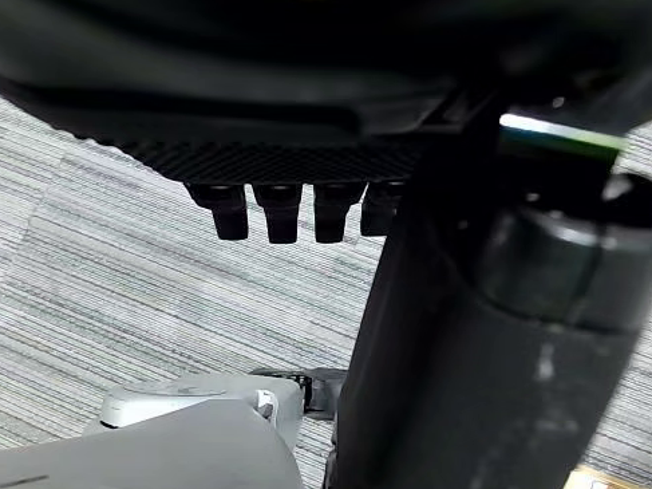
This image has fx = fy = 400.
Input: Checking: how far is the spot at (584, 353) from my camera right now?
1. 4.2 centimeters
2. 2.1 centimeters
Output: 1.
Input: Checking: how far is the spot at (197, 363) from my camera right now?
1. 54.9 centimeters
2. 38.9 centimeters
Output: 1.
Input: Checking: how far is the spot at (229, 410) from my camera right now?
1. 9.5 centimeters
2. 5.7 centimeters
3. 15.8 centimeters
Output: 3.
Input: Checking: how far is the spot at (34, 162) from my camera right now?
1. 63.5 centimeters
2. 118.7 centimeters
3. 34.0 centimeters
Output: 1.
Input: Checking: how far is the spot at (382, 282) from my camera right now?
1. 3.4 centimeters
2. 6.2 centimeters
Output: 2.
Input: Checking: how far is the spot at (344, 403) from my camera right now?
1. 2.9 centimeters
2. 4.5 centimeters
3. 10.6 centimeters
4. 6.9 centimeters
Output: 4.
